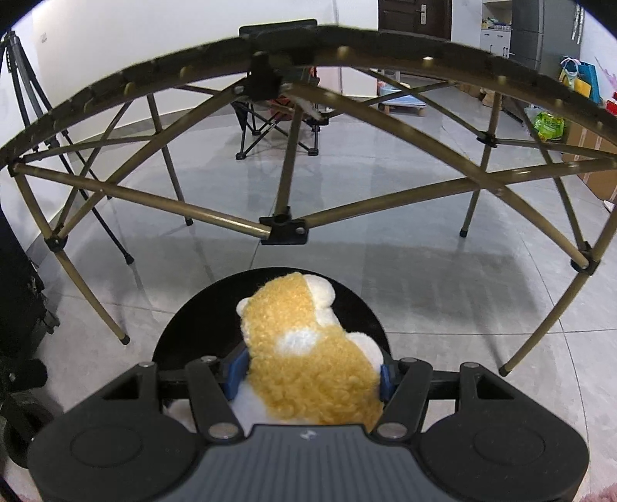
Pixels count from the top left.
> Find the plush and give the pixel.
(x=304, y=355)
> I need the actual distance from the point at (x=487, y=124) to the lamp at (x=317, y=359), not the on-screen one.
There isn't a lamp in this view.
